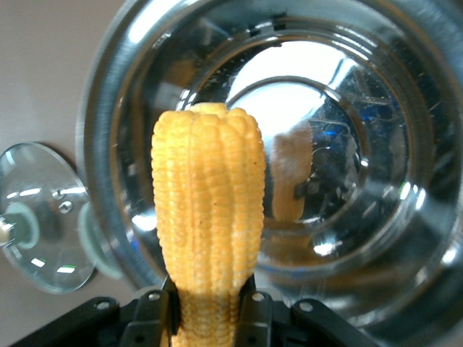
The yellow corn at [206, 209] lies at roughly 11 cm from the camera.
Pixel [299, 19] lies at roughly 22 cm from the camera.
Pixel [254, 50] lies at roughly 25 cm from the camera.
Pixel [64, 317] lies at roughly 10 cm from the camera.
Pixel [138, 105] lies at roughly 24 cm from the camera.
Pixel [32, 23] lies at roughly 37 cm from the camera.
